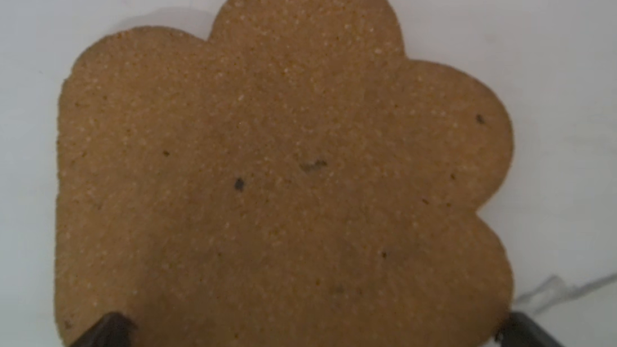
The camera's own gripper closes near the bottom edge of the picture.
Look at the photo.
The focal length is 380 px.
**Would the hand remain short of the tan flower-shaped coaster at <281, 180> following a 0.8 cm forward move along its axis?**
yes

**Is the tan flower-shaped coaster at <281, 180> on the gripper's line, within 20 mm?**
no

